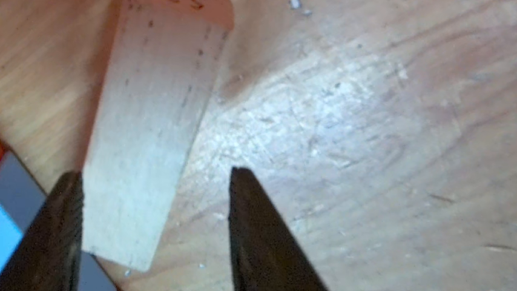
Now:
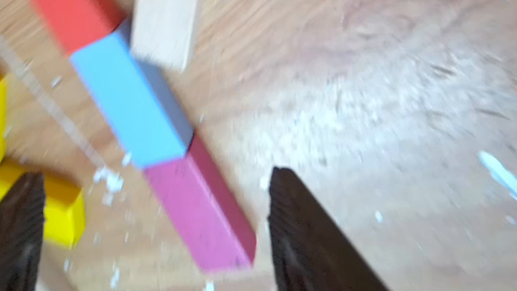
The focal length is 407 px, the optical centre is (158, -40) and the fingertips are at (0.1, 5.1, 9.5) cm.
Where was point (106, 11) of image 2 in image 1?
out of view
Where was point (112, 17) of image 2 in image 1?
out of view
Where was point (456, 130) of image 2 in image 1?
[459, 268]
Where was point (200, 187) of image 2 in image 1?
out of view
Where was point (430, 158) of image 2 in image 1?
out of view
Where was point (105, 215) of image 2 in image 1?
out of view
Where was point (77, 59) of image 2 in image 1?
out of view
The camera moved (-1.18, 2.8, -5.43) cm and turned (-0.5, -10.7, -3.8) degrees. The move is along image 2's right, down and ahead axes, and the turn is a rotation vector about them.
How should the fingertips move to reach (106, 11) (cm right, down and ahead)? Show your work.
In image 1: out of view, so can't triangulate
Depth ≈ 18.0 cm
Right of the camera ≈ -2.3 cm
Down from the camera ≈ 2.1 cm
From the fingertips = (right, down, depth) - fingertips = (-2.3, 2.1, 18.0) - (0.1, 5.1, 9.5) = (-2.4, -3.0, 8.5) cm
Is that point where the fingertips would close? no
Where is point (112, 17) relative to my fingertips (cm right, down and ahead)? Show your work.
In image 1: out of view, so can't triangulate
Depth ≈ 18.2 cm
Right of the camera ≈ -2.0 cm
Down from the camera ≈ 2.3 cm
From the fingertips = (right, down, depth) - fingertips = (-2.0, 2.3, 18.2) - (0.1, 5.1, 9.5) = (-2.1, -2.8, 8.7) cm
Is that point where the fingertips would close? no
